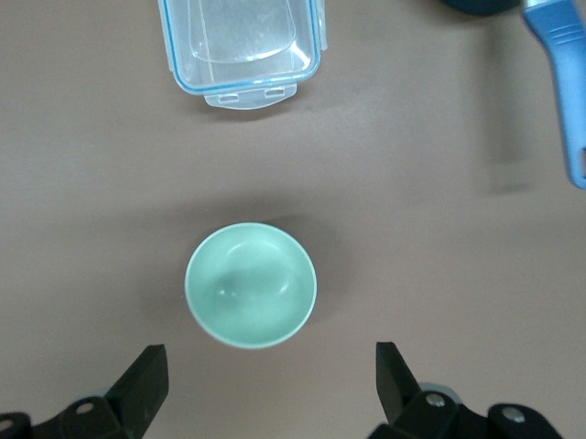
Question: Estimate the green bowl at (251, 283)'s real width, not how big it looks in the image. (in millimetres) Leave out the unit.
Answer: 136

Question: Need depth of the green bowl at (251, 283) from the camera. (in millimetres) Leave out the unit.
Answer: 402

